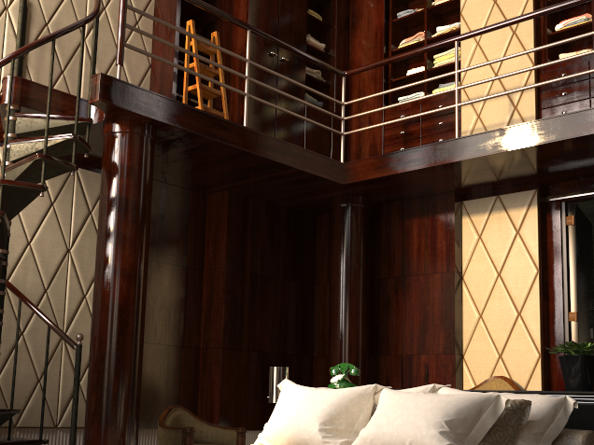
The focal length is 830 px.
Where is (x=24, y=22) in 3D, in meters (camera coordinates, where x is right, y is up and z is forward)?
(-1.73, 1.27, 5.27)

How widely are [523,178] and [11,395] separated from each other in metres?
3.72

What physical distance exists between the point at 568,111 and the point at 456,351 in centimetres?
187

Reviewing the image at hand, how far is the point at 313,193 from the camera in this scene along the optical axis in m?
6.46

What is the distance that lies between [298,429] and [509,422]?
784mm

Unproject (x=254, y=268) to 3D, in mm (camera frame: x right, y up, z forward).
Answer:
(-335, -361, 6501)

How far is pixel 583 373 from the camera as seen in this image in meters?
3.31

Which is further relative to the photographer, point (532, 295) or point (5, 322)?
point (532, 295)

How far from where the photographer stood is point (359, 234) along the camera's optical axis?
6.45m

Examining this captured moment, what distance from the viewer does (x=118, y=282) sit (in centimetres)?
469

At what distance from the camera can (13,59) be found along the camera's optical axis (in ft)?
14.3

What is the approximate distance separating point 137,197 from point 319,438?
7.35 feet

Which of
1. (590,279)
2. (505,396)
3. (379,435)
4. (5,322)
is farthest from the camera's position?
(590,279)

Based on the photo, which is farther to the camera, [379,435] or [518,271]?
[518,271]

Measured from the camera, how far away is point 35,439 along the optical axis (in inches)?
181

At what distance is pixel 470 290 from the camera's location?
616cm

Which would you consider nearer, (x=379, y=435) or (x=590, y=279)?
(x=379, y=435)

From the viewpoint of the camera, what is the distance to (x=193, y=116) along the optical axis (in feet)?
16.8

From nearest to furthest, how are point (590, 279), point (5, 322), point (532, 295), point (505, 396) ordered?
point (505, 396) < point (5, 322) < point (532, 295) < point (590, 279)

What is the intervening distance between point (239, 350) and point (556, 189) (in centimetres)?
259

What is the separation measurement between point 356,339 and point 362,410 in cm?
312

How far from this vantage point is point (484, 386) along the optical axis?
579cm

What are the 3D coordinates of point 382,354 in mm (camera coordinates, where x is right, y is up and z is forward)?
(665, -1035, 6450)
